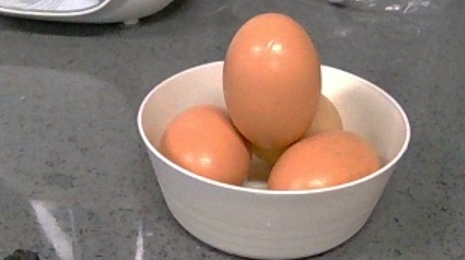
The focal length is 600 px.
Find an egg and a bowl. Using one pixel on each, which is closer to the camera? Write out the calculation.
Egg: pixel (202, 142), depth ≈ 26.1 cm
Bowl: pixel (249, 221), depth ≈ 23.0 cm
Depths: 23.0 < 26.1
Answer: bowl
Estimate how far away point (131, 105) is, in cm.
36.8
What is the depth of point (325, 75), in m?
0.308
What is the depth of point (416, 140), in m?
0.341
